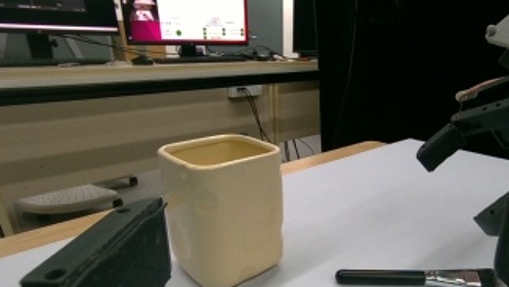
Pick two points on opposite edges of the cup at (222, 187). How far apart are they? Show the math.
True size ~ 13.3 cm
Endpoints: (216, 135), (235, 285)
Size in the image = sqrt((235 - 216)**2 + (285 - 135)**2) = 151 px
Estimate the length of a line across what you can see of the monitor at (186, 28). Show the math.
True size ~ 61.0 cm
Endpoints: (124, 28), (246, 28)
Size in the image = 246 - 124 = 122 px
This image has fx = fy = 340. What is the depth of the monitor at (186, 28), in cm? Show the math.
Depth = focal length * true size / size in the image = 340 * 61.0 / 122 = 170.0 cm
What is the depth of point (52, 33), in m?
1.431
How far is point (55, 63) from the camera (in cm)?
136.1
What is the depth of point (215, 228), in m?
0.251
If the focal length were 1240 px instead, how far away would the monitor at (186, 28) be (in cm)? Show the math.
Depth = focal length * true size / size in the image = 1240 * 61.0 / 122 = 620.0 cm
